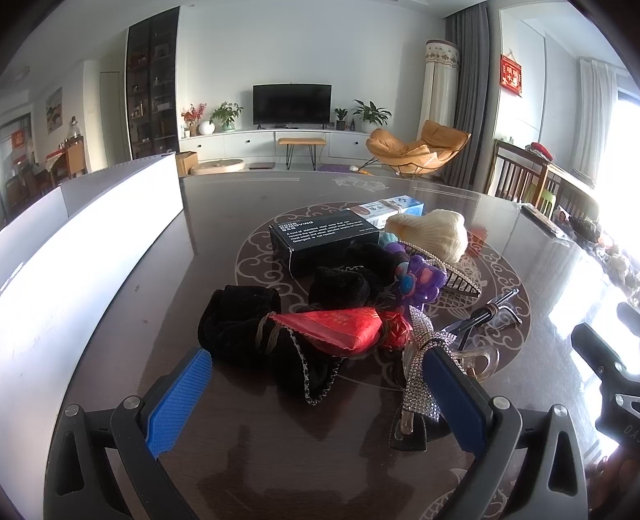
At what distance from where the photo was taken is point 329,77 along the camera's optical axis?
233.6 cm

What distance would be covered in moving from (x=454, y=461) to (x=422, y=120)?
315.3 cm

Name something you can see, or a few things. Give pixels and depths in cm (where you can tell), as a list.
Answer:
- dark patterned table (240,443): 10.2 cm
- purple toy (419,284): 16.7 cm
- rhinestone bow clip (419,386): 10.7 cm
- cream knitted hat (432,235)
- black velvet pouch (240,324)
- red packet (338,326)

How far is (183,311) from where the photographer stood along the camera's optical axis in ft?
0.572

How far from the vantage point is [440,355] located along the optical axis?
3.59 inches

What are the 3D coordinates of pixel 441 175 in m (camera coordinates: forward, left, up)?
(2.602, -1.435, 1.016)

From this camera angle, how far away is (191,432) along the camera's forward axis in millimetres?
101

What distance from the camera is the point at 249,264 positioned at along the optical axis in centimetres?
23.2

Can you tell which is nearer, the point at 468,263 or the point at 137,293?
the point at 137,293

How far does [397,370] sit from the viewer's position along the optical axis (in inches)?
5.72

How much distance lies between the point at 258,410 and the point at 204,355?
50mm

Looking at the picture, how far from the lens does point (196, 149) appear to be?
8.253ft

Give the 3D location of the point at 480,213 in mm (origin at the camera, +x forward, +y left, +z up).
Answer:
(420, -319, 98)

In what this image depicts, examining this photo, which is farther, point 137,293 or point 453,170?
point 453,170

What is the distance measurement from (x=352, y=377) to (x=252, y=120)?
307.0 cm

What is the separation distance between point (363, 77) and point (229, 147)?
69.70 inches

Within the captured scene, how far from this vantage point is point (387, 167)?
2333 millimetres

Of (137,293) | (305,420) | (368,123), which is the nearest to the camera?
(305,420)
